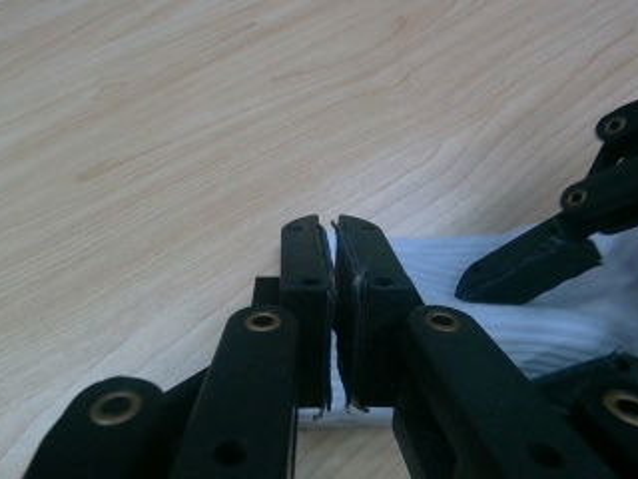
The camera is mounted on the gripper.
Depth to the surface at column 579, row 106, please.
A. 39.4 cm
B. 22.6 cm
B
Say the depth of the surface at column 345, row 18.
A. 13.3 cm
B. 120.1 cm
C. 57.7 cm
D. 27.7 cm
D
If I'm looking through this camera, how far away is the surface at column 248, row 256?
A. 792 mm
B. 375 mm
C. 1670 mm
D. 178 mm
D
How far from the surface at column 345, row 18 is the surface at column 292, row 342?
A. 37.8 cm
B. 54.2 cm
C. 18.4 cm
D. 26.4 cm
D
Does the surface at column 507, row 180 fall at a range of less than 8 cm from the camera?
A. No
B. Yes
A
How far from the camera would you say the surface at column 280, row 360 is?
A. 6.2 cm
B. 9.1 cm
A
